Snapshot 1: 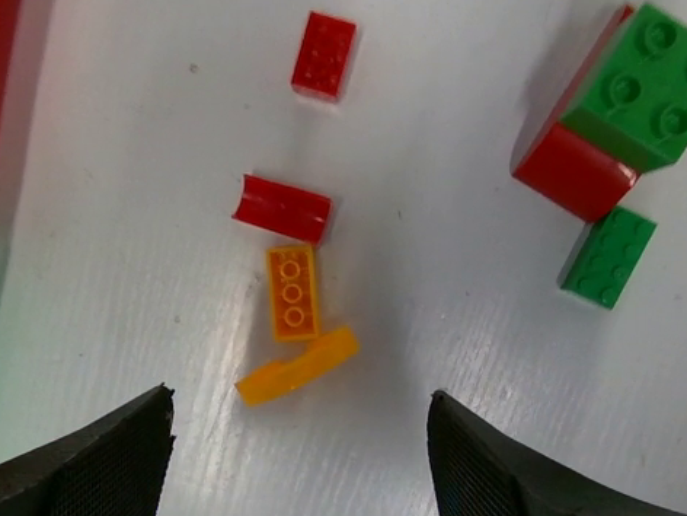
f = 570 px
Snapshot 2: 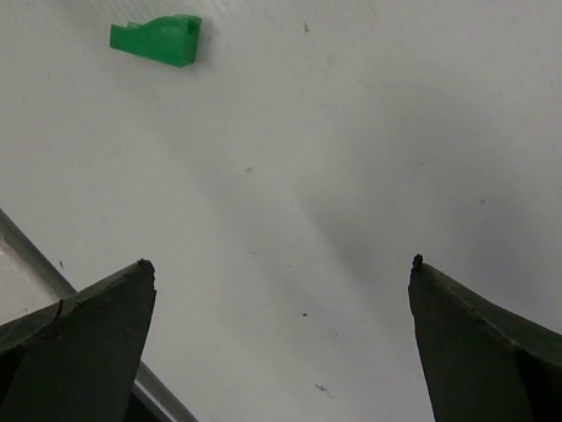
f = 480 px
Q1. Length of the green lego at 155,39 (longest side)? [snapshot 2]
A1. 1.4 in

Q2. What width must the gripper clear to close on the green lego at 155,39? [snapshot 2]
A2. 0.6 in

